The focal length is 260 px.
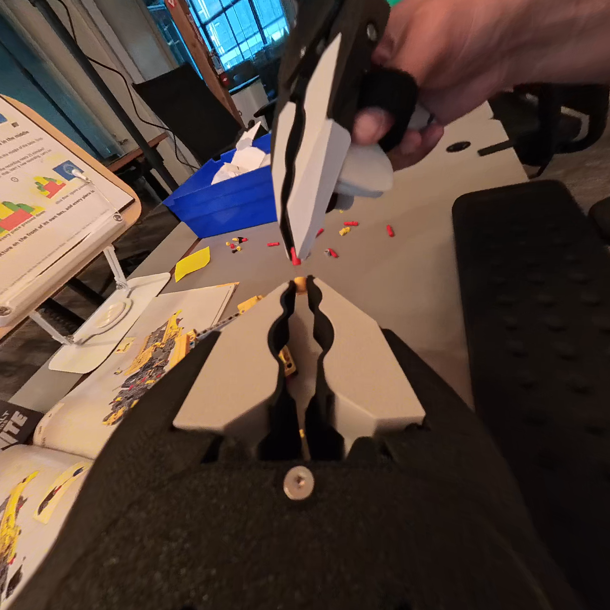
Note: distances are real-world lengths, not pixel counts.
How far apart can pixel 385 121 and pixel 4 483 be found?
0.45m

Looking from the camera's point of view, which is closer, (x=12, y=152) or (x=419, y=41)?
(x=419, y=41)

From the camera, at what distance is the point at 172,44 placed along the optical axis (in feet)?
15.27

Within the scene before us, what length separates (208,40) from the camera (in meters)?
4.74

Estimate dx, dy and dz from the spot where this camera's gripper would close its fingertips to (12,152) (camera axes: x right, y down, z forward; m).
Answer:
(-0.406, -0.198, 0.203)

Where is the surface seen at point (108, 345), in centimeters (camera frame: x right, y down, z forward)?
(-32.4, 6.7, 42.3)

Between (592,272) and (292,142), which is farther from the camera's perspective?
(592,272)

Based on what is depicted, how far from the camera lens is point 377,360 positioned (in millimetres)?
82

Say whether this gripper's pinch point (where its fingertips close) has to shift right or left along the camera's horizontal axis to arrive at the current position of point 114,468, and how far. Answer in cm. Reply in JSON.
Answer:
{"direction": "left", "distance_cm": 4.1}

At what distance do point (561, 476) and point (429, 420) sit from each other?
0.13 meters

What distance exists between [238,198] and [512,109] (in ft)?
3.41

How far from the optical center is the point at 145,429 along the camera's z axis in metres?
0.06

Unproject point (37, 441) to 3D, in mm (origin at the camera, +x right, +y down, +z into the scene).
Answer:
(-324, 165, 310)

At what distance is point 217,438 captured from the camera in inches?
2.42

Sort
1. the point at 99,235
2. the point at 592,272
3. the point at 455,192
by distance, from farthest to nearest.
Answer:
the point at 99,235 → the point at 455,192 → the point at 592,272

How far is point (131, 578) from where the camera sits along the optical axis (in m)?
0.04

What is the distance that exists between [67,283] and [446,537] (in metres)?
2.22

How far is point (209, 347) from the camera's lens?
0.287ft

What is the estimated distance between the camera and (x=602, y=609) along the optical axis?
0.330ft

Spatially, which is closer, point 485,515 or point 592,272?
point 485,515

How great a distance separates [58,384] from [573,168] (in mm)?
2022

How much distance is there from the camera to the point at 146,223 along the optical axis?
3791 mm

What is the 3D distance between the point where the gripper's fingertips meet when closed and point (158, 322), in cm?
35.5

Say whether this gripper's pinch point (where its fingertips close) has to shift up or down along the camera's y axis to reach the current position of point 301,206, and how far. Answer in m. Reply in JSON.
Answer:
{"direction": "up", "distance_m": 0.036}

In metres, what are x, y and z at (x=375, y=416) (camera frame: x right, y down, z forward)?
(0.018, 0.029, 0.065)

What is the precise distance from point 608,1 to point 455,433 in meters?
0.24

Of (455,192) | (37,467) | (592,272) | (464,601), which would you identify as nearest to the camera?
(464,601)
